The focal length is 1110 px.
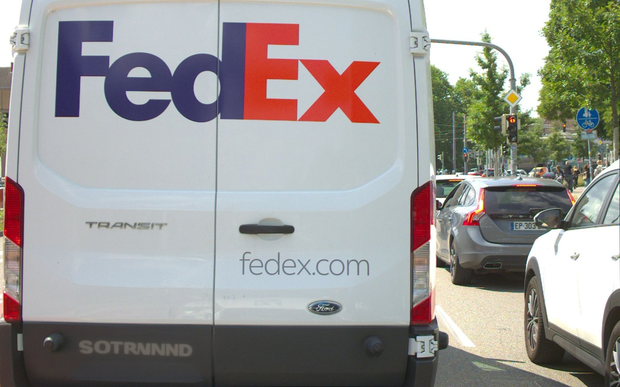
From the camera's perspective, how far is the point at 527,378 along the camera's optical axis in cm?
841

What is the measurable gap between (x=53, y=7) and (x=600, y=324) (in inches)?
156

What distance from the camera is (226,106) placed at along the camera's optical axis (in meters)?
4.78

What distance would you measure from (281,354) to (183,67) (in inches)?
51.6

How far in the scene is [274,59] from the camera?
4.85 meters

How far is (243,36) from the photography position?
4.80 metres

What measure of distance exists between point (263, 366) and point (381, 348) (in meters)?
0.51

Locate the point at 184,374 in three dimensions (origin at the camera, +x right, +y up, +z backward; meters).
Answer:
(-0.53, -0.79, -4.77)

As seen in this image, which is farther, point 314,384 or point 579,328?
point 579,328

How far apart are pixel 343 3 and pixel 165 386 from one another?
181 cm

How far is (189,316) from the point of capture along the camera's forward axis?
4708 millimetres

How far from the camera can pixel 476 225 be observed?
1400 cm

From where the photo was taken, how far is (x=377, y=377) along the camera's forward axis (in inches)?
185

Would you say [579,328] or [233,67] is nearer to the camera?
[233,67]

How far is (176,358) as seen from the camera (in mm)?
4749

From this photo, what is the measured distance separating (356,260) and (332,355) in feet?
1.37

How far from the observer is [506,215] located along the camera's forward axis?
1420cm

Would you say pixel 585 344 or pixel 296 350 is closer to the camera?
pixel 296 350

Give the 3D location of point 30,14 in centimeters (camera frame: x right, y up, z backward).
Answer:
(-123, 77, -490)

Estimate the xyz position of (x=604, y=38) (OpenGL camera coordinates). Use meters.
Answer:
(5.30, 2.68, -19.75)

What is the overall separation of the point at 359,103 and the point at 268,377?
4.06 ft
